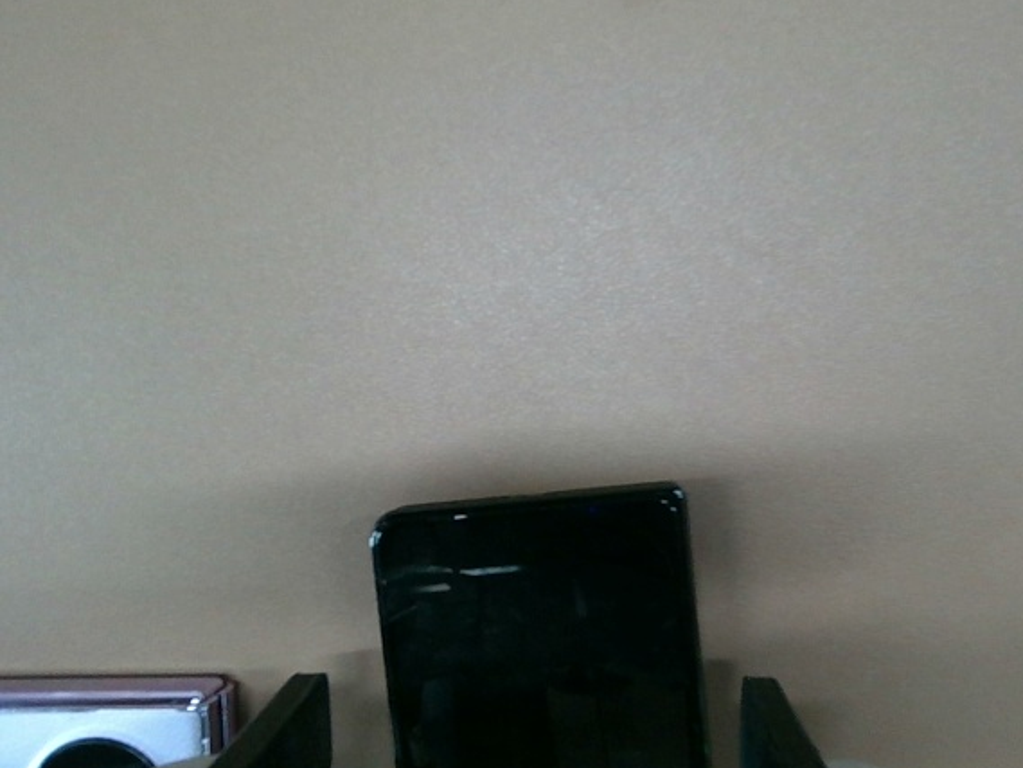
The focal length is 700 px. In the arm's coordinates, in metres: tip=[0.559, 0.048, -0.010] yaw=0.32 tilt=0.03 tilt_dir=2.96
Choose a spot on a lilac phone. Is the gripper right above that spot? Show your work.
Lilac phone: at (99, 734)
Going straight down, the gripper lands at: (537, 692)
Offset right in the picture ≈ -0.097 m
Offset up in the picture ≈ -0.003 m
Picture right, in the arm's axes = (cos(yaw), sin(yaw)) = (cos(0.32), sin(0.32)) = (0.949, 0.315)
Picture up, in the arm's axes = (-sin(yaw), cos(yaw)) = (-0.315, 0.949)
Move = offset right * picture right + offset up * picture up = -0.097 * (0.949, 0.315) + (-0.003) * (-0.315, 0.949) = (-0.091, -0.033) m
Target = tip + move = (0.559, 0.048) + (-0.091, -0.033) = (0.468, 0.015) m
Length of the move = sqrt((-0.091)^2 + (-0.033)^2) = 0.097 m
Lined up (within 0.02 m)? 0.097 >= 0.02, so no
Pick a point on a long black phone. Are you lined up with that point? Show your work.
Long black phone: at (542, 664)
Going straight down, the gripper lands at: (537, 692)
Offset right in the picture ≈ 0.003 m
Offset up in the picture ≈ 0.017 m
Picture right, in the arm's axes = (cos(yaw), sin(yaw)) = (cos(0.32), sin(0.32)) = (0.949, 0.315)
Picture up, in the arm's axes = (-sin(yaw), cos(yaw)) = (-0.315, 0.949)
Move = offset right * picture right + offset up * picture up = 0.003 * (0.949, 0.315) + 0.017 * (-0.315, 0.949) = (-0.003, 0.017) m
Target = tip + move = (0.559, 0.048) + (-0.003, 0.017) = (0.556, 0.065) m
Length of the move = sqrt((-0.003)^2 + 0.017^2) = 0.017 m
Lined up (within 0.02 m)? 0.017 < 0.02, so yes
